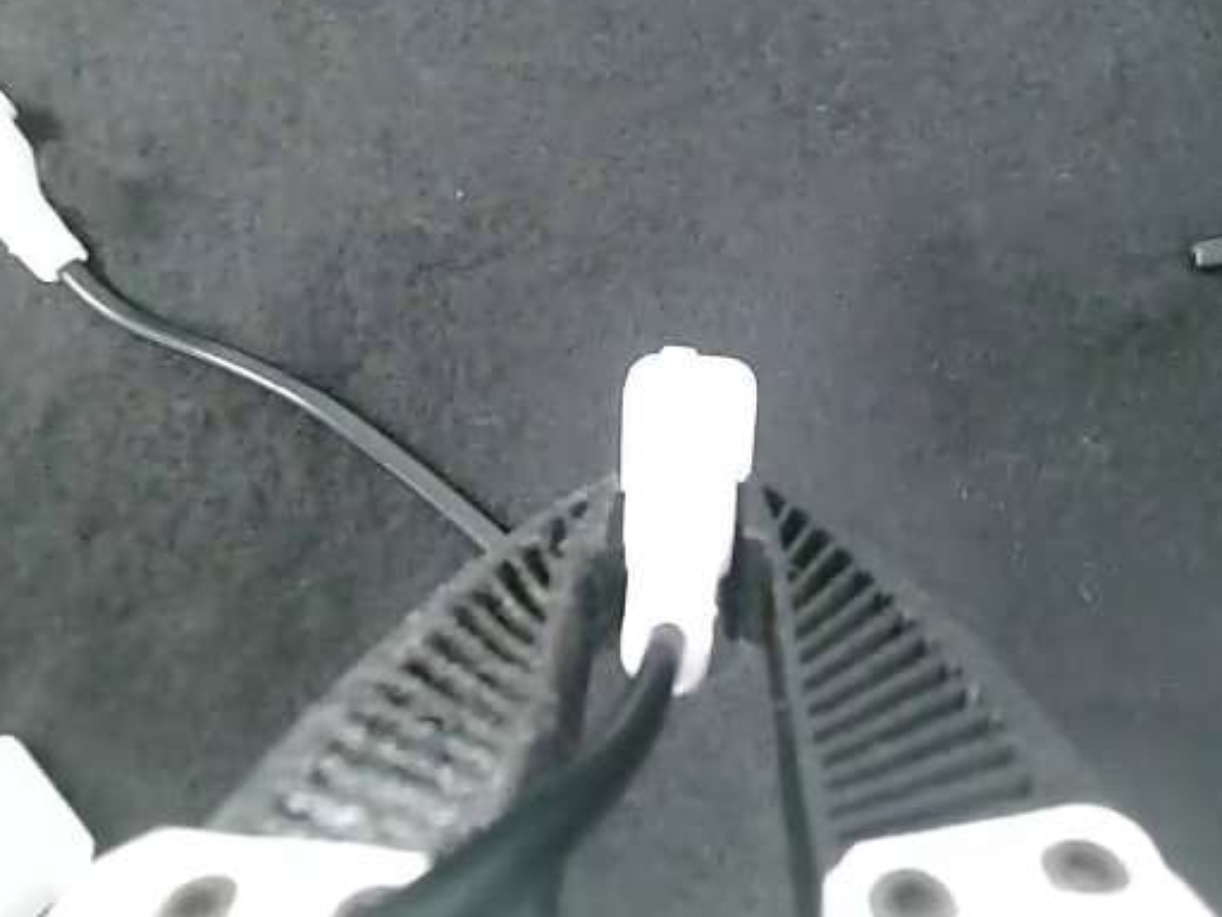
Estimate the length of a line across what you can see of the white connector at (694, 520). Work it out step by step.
True size: about 1.3 cm
Opposite edges: (625, 517), (734, 523)
Apparent size = sqrt((734 - 625)^2 + (523 - 517)^2) = 109 px
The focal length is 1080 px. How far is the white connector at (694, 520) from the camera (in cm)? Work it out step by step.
Depth = focal length * true size / apparent size = 1080 * 1.3 / 109 = 12.9 cm
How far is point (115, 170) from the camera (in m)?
0.213
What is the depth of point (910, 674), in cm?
9.6
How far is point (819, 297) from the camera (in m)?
0.194
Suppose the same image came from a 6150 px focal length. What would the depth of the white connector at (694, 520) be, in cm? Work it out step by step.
Depth = focal length * true size / apparent size = 6150 * 1.3 / 109 = 73.3 cm
